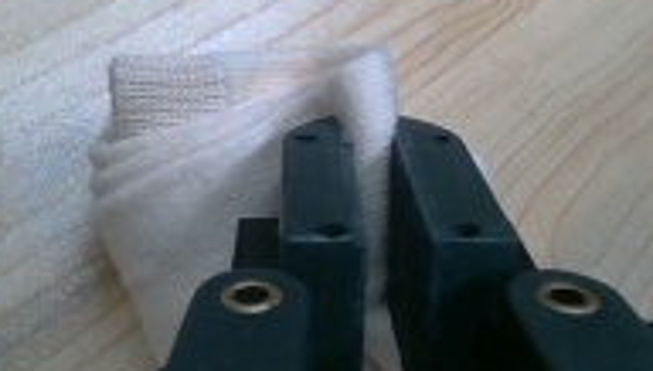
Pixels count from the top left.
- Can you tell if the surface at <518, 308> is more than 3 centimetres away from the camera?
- yes
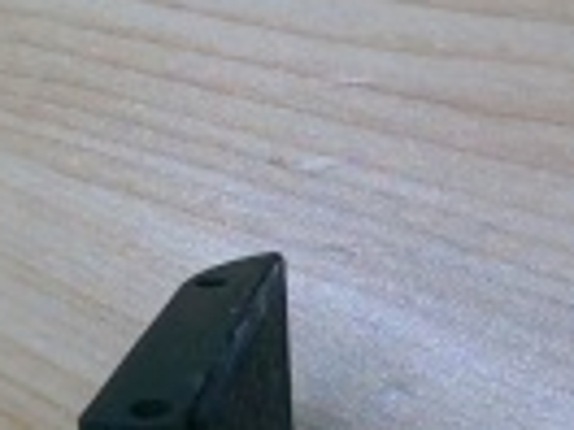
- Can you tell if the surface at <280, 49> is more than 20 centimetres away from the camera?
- no
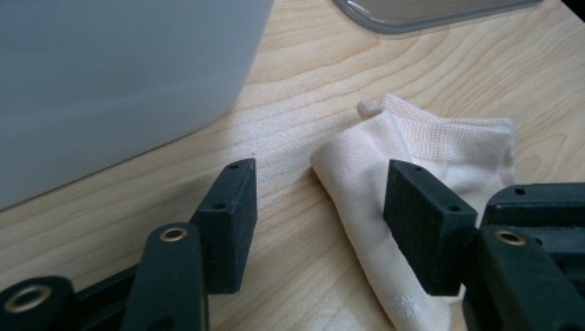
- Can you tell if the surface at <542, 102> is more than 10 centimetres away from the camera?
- yes
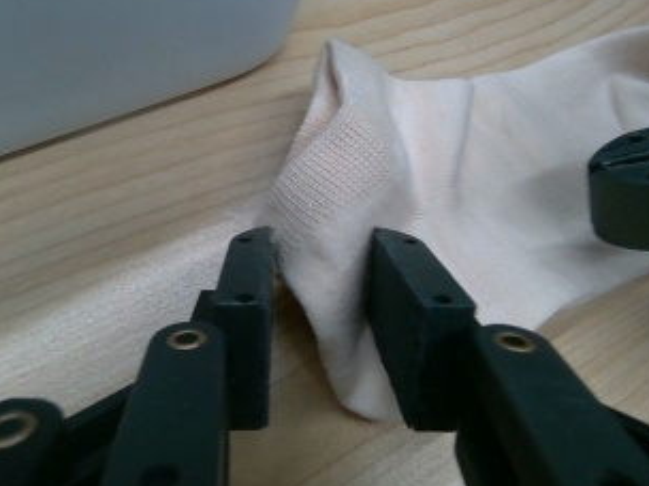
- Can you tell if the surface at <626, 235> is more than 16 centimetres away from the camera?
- no
